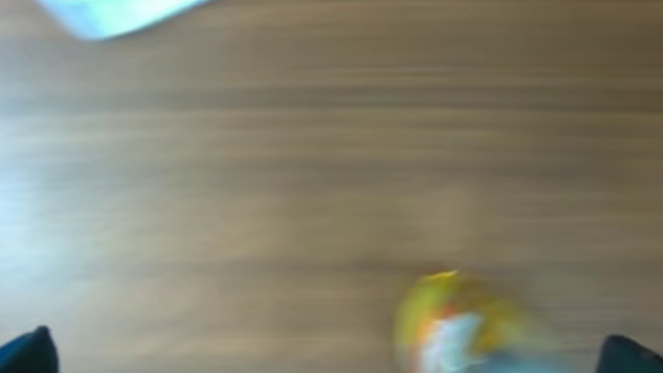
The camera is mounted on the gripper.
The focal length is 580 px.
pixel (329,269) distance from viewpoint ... 0.345 m
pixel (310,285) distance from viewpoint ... 0.345 m
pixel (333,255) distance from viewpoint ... 0.346 m
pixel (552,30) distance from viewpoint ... 0.356 m
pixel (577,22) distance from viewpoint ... 0.356 m
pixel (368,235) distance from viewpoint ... 0.347 m
